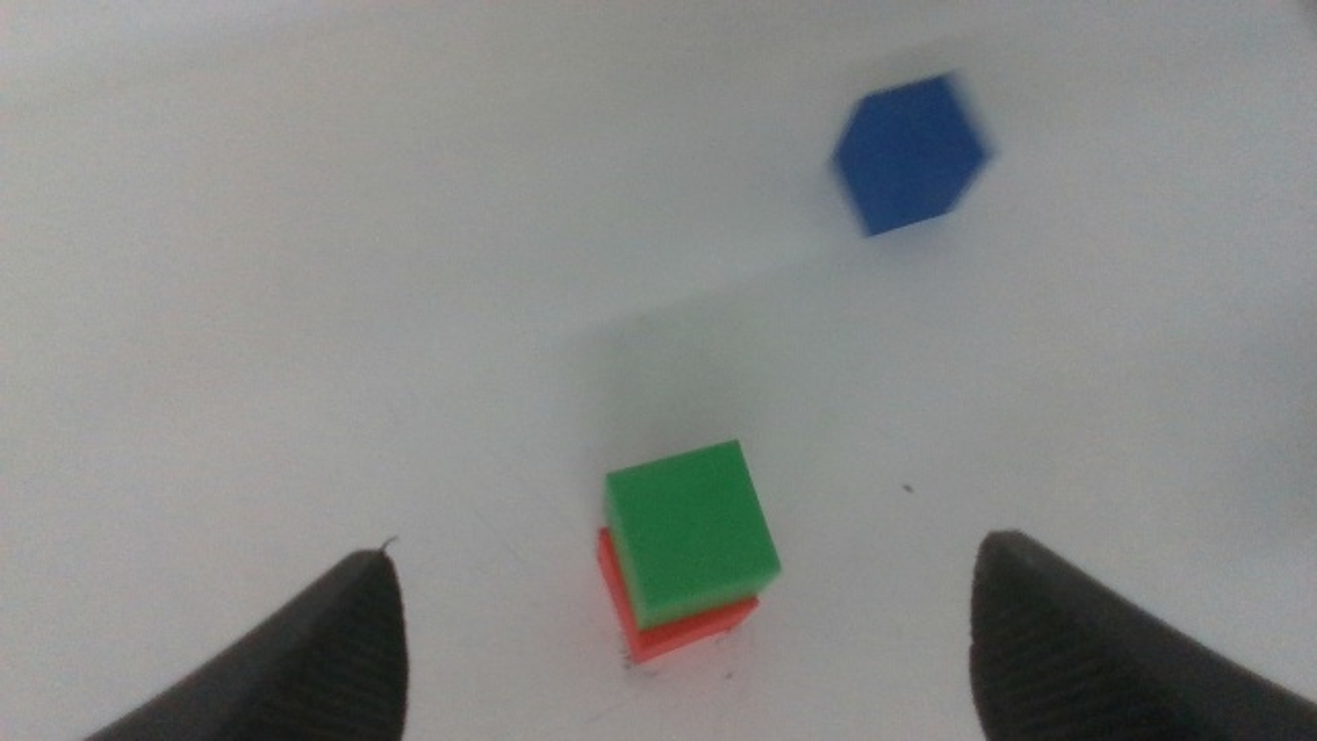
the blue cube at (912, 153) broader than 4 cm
Yes.
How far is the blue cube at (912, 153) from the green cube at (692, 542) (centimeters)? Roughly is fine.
Close to 23 cm.
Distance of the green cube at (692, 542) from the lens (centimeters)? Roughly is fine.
Depth: 32 cm.
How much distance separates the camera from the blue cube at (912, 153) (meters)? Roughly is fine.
0.45 m or so.
